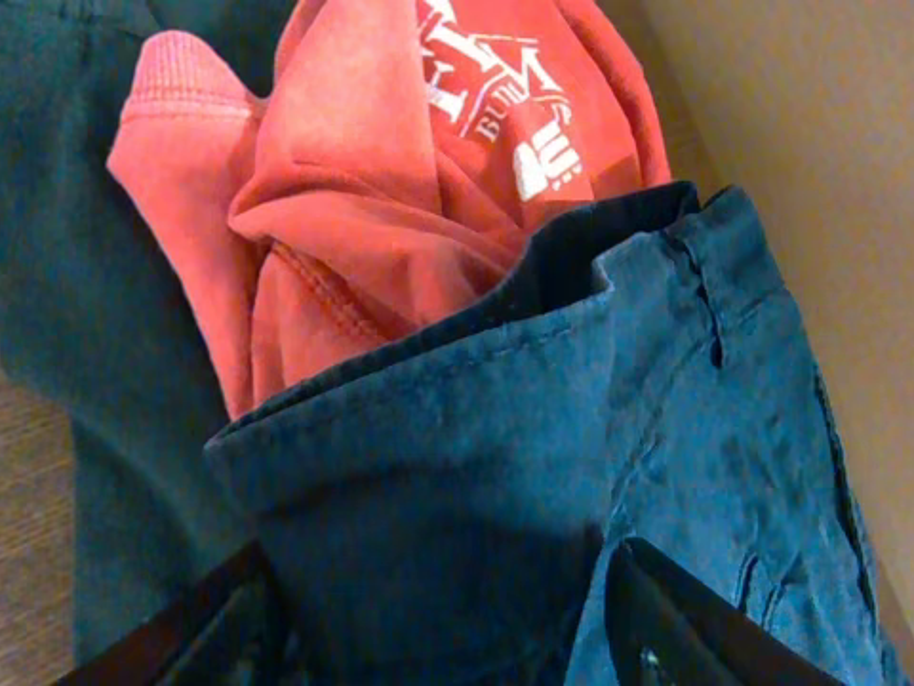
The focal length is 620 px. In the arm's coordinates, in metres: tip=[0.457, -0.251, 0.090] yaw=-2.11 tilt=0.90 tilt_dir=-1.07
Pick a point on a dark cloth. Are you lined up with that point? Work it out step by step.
Dark cloth: pixel (99, 342)
Where the gripper would land if lowered straight down: (446, 568)
Offset right in the image ≈ -0.049 m
Offset up in the image ≈ 0.047 m
Image right, in the arm's axes = (cos(yaw), sin(yaw)) = (cos(-2.11), sin(-2.11)) = (-0.513, -0.858)
Image up, in the arm's axes = (-sin(yaw), cos(yaw)) = (0.858, -0.513)
Move = offset right · image right + offset up · image up = -0.049 · (-0.513, -0.858) + 0.047 · (0.858, -0.513) = (0.065, 0.018) m
Goal = tip + move = (0.457, -0.251) + (0.065, 0.018) = (0.522, -0.233) m
Distance to move = √(0.065² + 0.018²) = 0.067 m
Lined up (within 0.02 m)? 0.067 ≥ 0.02, so no
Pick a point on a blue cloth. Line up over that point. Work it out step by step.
Blue cloth: pixel (587, 391)
Where the gripper would land if lowered straight down: (446, 568)
Offset right in the image ≈ 0.018 m
Offset up in the image ≈ 0.027 m
Image right, in the arm's axes = (cos(yaw), sin(yaw)) = (cos(-2.11), sin(-2.11)) = (-0.513, -0.858)
Image up, in the arm's axes = (-sin(yaw), cos(yaw)) = (0.858, -0.513)
Move = offset right · image right + offset up · image up = 0.018 · (-0.513, -0.858) + 0.027 · (0.858, -0.513) = (0.014, -0.029) m
Goal = tip + move = (0.457, -0.251) + (0.014, -0.029) = (0.471, -0.280) m
Distance to move = √(0.014² + (-0.029)²) = 0.032 m
Lined up to begin with (within 0.02 m)? 0.032 ≥ 0.02, so no
